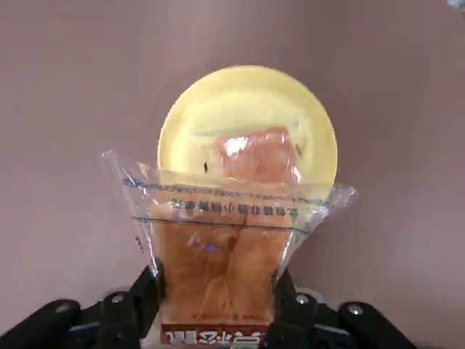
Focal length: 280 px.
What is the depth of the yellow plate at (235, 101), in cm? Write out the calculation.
Physical size ~ 17.0 cm
Edge pixels: (167, 116), (332, 128)
Apparent size = sqrt((332 - 167)**2 + (128 - 116)**2) = 165 px
Distance = focal length * physical size / apparent size = 280 * 17.0 / 165 = 28.8 cm
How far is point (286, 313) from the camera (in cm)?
9.7
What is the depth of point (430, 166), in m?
0.32
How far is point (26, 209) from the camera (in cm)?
29.2
